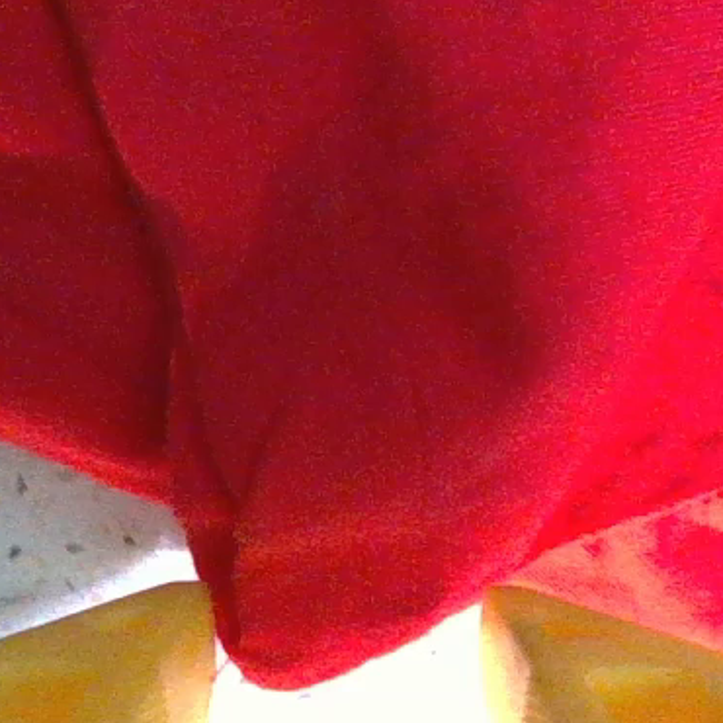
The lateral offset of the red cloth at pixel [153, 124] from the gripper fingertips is 0.021 m left.
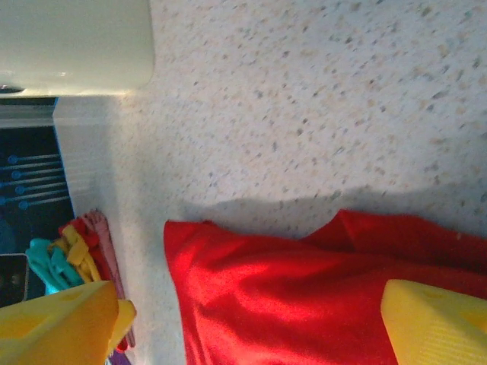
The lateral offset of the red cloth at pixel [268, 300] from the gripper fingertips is 0.010 m right.
